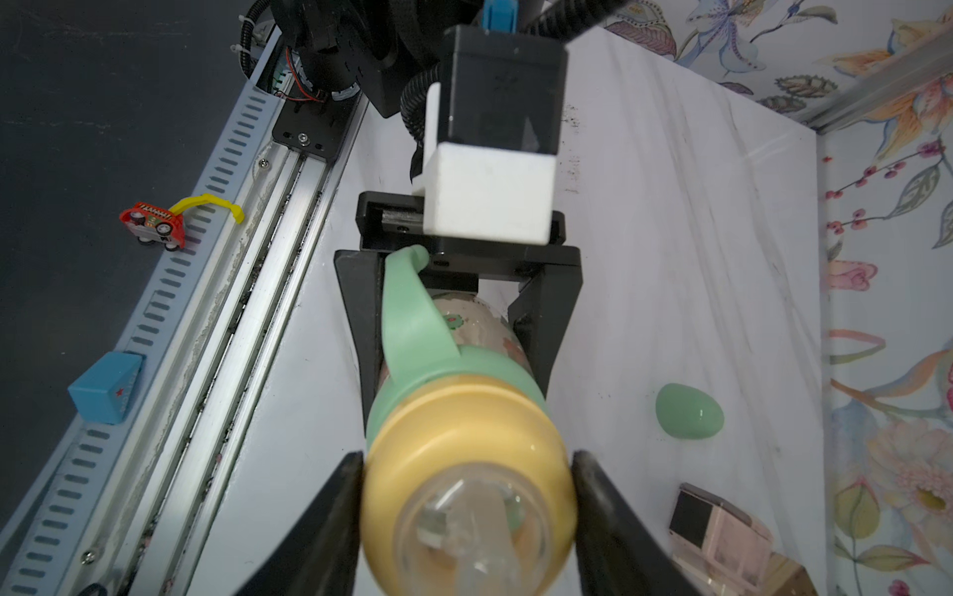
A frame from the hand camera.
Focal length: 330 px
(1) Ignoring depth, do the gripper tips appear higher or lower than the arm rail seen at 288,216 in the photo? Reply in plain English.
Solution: The gripper tips are lower in the photo.
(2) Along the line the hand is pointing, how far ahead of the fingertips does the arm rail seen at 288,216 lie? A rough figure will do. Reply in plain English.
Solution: The gripper's remaining advance to be level with the arm rail seen at 288,216 is 29 cm.
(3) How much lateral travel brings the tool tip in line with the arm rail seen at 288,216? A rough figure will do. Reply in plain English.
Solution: The left-right offset of the arm rail seen at 288,216 with respect to the end effector is 19 cm to the left.
